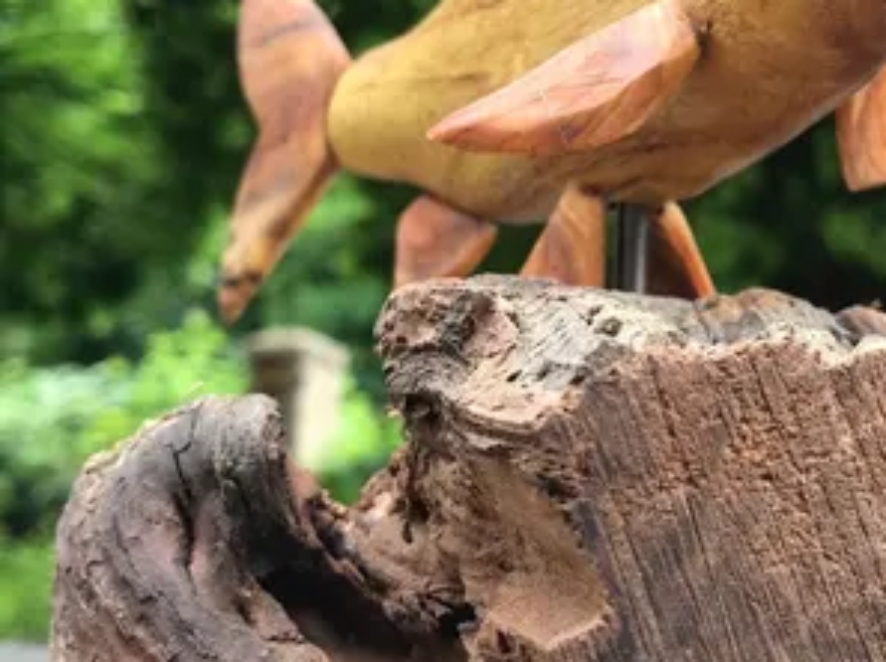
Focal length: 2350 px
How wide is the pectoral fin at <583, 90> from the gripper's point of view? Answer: 1.7 cm.
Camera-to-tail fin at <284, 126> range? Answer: 48.6 cm.
